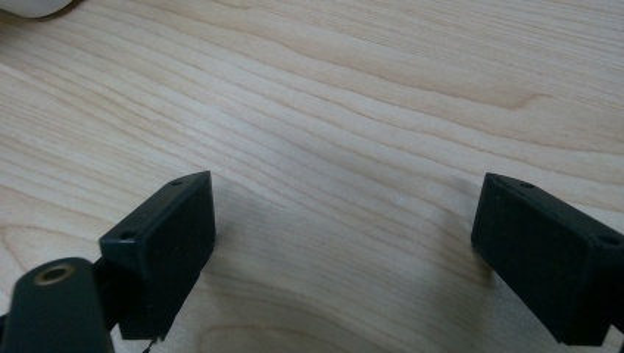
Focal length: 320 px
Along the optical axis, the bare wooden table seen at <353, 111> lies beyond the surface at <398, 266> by 2.7 cm.
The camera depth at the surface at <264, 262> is 9.9 cm.
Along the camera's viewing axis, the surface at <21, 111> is 12.7 cm out.
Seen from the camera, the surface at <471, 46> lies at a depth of 14.0 cm.
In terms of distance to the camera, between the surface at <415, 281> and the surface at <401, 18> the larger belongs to the surface at <401, 18>.
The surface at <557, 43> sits 14.0 cm from the camera.
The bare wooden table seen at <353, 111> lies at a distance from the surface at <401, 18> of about 6.0 cm.
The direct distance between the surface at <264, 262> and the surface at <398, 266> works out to 4.1 cm.
